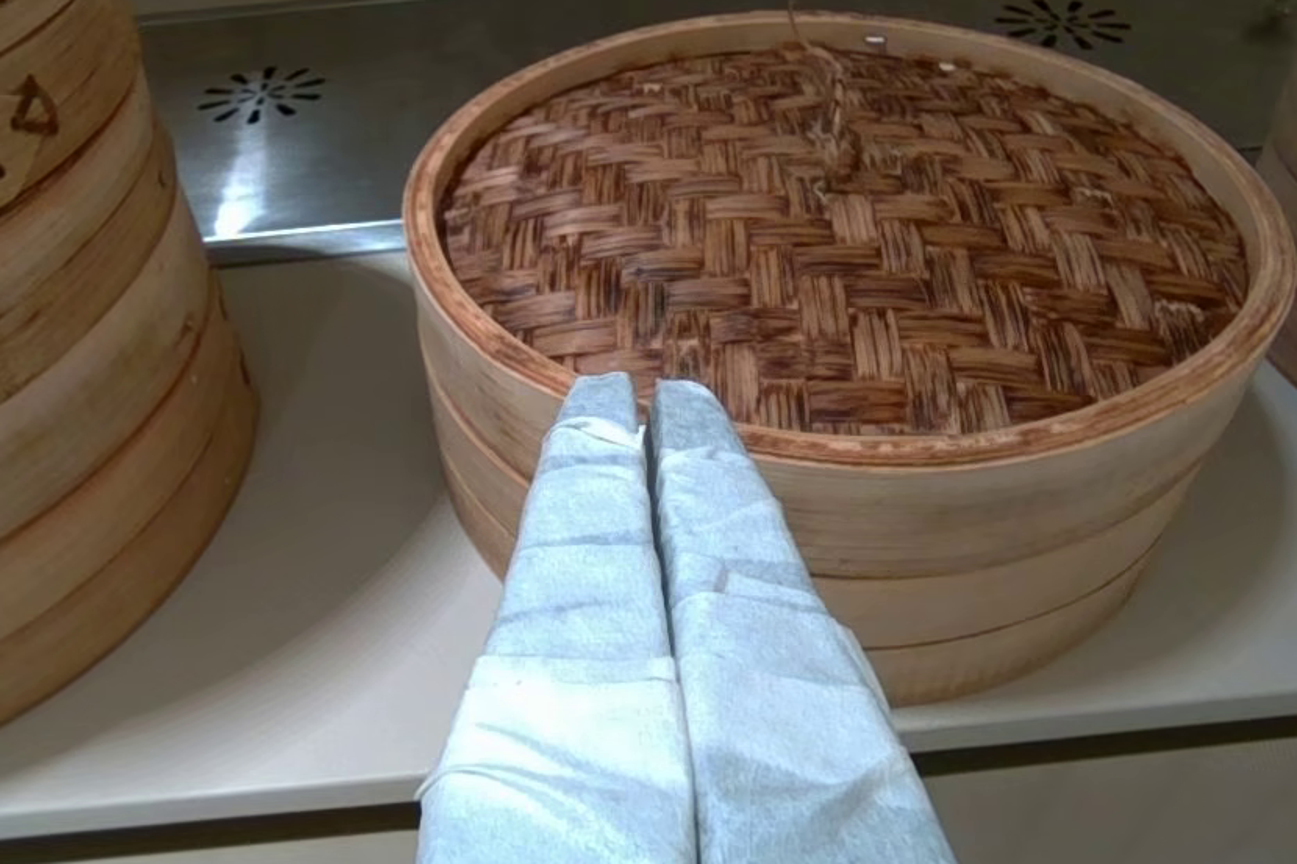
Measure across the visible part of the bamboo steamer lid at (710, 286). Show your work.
Real span: about 24.0 cm
Edges: (410, 189), (1208, 448)
Span in pixels = sqrt((1208 - 410)^2 + (448 - 189)^2) = 839 px
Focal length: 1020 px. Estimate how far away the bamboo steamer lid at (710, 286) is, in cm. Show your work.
Depth = focal length * real span / span in pixels = 1020 * 24.0 / 839 = 29.2 cm
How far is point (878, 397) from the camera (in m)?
0.261
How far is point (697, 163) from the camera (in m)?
0.337
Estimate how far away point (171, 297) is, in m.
0.330
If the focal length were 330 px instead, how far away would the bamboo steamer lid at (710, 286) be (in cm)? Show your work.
Depth = focal length * real span / span in pixels = 330 * 24.0 / 839 = 9.4 cm
